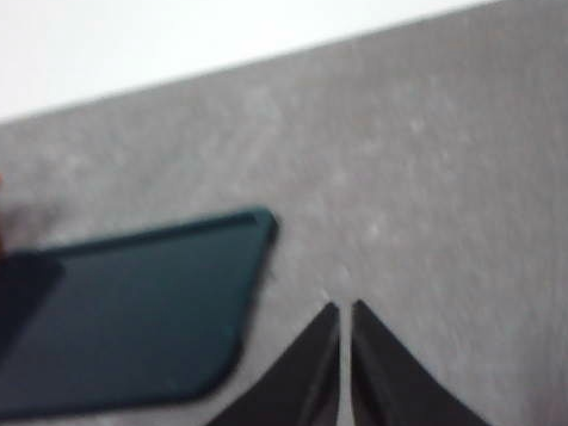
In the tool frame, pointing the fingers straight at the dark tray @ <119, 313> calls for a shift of 15.0 cm left and 13.7 cm down.
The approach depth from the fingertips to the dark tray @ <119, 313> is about 20.6 cm.
